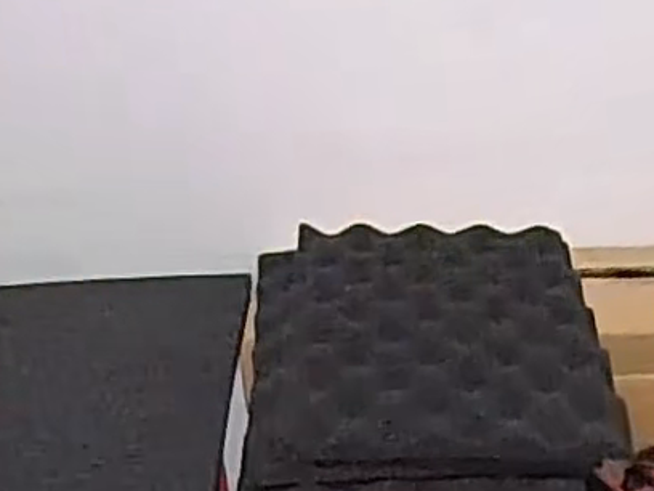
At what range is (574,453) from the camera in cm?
53.6

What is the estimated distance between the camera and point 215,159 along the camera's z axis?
5.012ft

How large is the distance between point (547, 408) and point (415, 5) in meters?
1.058

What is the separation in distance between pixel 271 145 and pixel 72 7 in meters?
0.322

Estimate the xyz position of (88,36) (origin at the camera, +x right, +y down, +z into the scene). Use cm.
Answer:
(-30.9, -27.1, 144.4)

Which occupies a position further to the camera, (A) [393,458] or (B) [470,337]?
(B) [470,337]

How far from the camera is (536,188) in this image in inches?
59.30

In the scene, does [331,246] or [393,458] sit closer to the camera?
[393,458]

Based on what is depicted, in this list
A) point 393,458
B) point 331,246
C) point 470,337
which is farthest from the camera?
point 331,246

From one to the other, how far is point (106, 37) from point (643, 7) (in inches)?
28.41

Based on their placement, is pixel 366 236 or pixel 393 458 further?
pixel 366 236

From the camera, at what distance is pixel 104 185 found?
1461 millimetres

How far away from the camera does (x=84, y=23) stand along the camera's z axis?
1.438 metres

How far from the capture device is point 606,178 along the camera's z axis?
57.22 inches

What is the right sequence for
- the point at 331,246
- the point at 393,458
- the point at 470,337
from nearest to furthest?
the point at 393,458 < the point at 470,337 < the point at 331,246

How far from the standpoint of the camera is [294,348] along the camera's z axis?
2.046 feet

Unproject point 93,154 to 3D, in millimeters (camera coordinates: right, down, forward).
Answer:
(-313, -118, 1466)

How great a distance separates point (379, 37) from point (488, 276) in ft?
2.965

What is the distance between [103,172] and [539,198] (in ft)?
2.026

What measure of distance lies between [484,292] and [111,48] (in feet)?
3.069

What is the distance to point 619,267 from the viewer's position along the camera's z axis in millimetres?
1102

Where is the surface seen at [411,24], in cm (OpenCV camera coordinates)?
(12.7, -31.4, 153.2)

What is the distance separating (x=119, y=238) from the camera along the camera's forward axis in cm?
148.7
